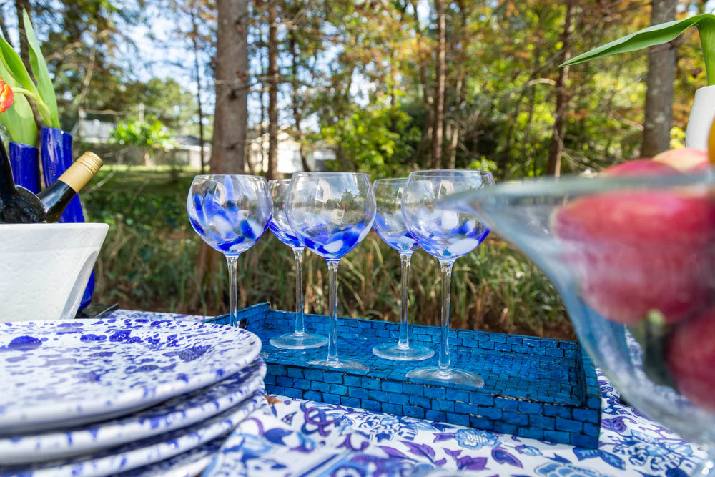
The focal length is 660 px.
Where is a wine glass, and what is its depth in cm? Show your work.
Pixel: (445, 245)
Edges: (442, 170), (449, 380)
Size in pixels = √((449 − 442)² + (380 − 170)²) = 210 px
Real size ≈ 22.3 cm
Depth = focal length × real size / size in pixels = 660 × 22.3 / 210 = 70.1 cm
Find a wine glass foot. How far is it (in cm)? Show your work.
Pixel: (447, 376)
Edges: (407, 372), (483, 380)
Size in pixels = √((483 − 407)² + (380 − 372)²) = 76 px
Real size ≈ 7.8 cm
Depth = focal length × real size / size in pixels = 660 × 7.8 / 76 = 67.7 cm
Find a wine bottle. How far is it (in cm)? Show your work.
Pixel: (68, 184)
Edges: (45, 212), (96, 154)
Size in pixels = √((96 − 45)² + (212 − 154)²) = 77 px
Real size ≈ 9.9 cm
Depth = focal length × real size / size in pixels = 660 × 9.9 / 77 = 84.9 cm
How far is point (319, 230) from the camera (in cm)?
71.5
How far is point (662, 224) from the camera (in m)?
0.38
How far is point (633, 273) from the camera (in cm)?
39.7
